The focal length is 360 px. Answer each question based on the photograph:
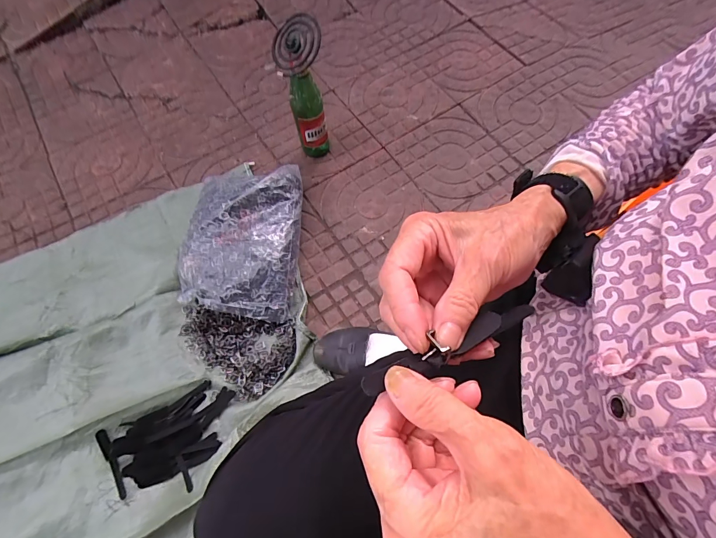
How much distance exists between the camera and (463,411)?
15.8cm

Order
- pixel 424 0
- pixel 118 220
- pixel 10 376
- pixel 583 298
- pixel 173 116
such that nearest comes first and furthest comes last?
pixel 583 298
pixel 10 376
pixel 118 220
pixel 173 116
pixel 424 0

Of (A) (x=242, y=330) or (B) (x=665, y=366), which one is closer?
(B) (x=665, y=366)

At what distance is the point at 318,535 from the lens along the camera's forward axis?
277 mm

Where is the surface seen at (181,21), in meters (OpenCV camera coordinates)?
(-0.511, -0.716, 1.041)

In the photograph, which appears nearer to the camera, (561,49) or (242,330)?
(242,330)

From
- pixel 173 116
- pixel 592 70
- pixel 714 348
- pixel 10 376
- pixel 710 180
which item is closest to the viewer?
pixel 714 348

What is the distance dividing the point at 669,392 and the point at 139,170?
1.033 meters

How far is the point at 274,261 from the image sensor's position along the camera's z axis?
2.379ft

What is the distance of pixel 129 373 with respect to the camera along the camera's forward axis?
2.262 feet

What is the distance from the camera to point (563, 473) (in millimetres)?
142

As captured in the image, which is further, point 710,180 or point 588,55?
point 588,55

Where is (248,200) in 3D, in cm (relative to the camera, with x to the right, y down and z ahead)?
(-23.7, -14.9, 77.8)

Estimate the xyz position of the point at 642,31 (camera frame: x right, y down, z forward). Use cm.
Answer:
(90.2, -75.2, 113.7)

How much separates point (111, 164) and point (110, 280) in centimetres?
32.1

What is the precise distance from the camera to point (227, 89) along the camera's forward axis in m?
0.972

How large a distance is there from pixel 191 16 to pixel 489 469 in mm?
1323

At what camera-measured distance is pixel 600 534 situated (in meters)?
0.130

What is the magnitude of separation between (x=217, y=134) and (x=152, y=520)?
32.67 inches

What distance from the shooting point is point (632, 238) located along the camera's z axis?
0.226 meters

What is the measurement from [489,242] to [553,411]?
0.431ft

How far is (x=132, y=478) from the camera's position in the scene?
605 millimetres

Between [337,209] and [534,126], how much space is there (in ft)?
1.846
